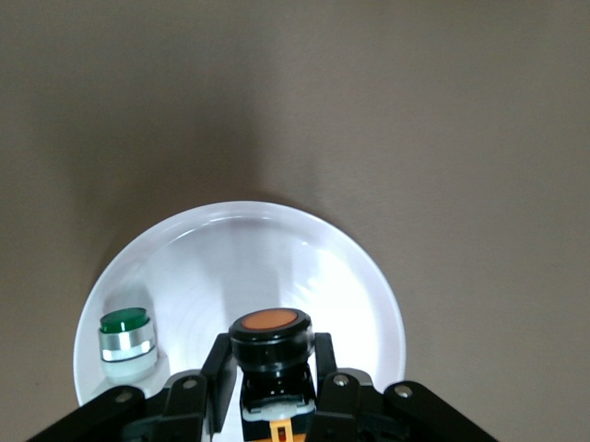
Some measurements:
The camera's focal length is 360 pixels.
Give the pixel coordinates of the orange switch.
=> 270,333
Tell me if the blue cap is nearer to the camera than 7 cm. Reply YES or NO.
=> Not visible.
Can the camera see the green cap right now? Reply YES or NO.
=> YES.
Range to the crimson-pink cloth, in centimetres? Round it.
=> Not visible.
